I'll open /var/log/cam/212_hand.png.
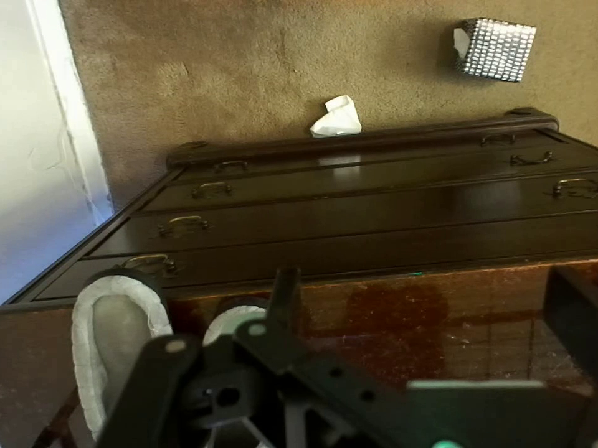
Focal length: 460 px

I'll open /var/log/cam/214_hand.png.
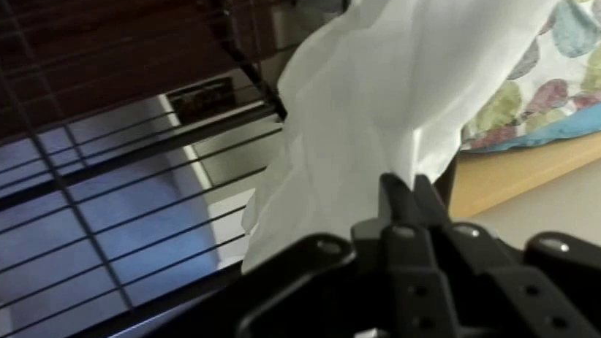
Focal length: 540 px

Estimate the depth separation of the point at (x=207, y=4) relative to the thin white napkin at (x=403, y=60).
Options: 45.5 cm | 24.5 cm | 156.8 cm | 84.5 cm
45.5 cm
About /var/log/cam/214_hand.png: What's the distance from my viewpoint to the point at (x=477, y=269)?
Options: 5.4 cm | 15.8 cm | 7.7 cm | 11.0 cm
11.0 cm
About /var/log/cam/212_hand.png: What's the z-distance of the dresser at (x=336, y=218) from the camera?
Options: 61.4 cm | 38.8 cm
61.4 cm
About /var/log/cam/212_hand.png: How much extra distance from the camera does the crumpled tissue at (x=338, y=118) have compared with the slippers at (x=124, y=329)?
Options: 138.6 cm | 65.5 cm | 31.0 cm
65.5 cm
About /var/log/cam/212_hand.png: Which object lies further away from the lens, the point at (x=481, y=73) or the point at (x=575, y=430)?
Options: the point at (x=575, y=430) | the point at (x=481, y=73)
the point at (x=481, y=73)
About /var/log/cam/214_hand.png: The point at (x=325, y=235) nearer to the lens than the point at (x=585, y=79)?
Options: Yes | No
Yes
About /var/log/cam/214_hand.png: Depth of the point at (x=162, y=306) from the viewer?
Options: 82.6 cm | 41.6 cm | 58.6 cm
41.6 cm
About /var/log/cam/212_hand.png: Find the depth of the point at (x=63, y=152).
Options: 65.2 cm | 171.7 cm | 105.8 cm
105.8 cm
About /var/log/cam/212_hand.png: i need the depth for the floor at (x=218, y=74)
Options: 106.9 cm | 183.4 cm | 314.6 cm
106.9 cm
